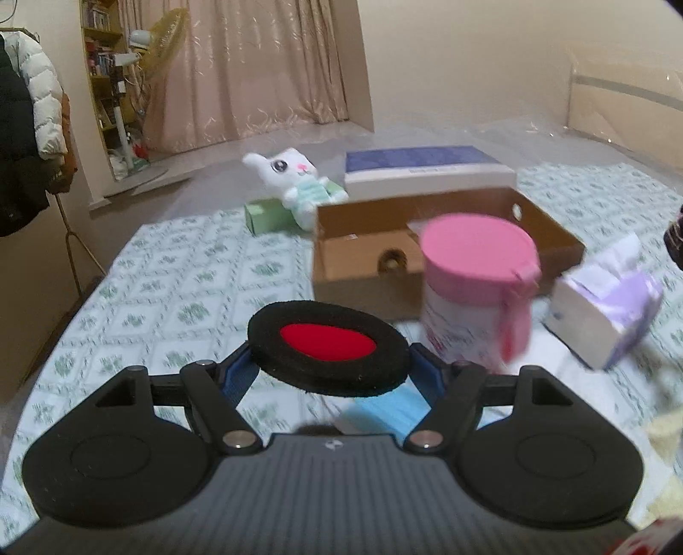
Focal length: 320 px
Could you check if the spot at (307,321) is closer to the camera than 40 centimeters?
yes
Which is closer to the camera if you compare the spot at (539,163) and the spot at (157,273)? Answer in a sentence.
Of the spot at (539,163) and the spot at (157,273), nearest the camera position is the spot at (157,273).
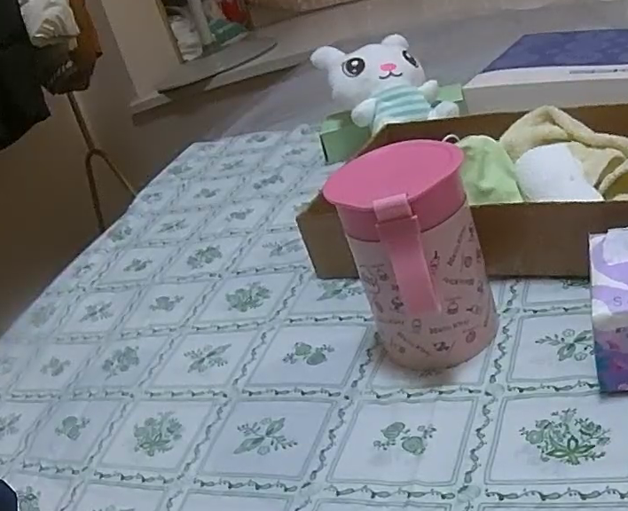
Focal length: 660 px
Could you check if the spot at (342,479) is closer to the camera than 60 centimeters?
yes
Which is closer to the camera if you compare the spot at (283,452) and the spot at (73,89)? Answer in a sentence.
Of the spot at (283,452) and the spot at (73,89), nearest the camera position is the spot at (283,452).
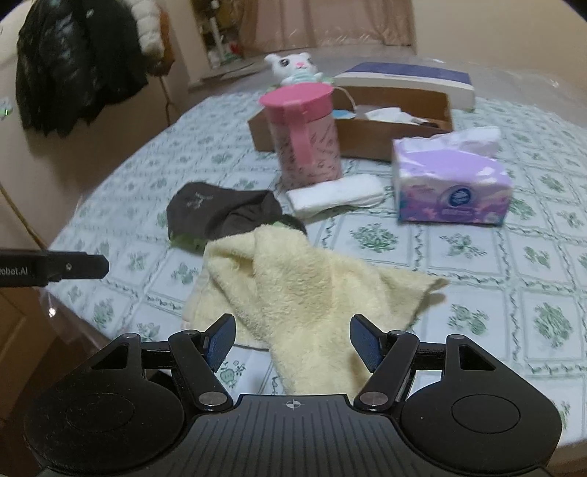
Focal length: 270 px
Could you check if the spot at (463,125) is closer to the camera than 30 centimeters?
no
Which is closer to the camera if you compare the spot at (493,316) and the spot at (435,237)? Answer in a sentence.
Of the spot at (493,316) and the spot at (435,237), nearest the camera position is the spot at (493,316).
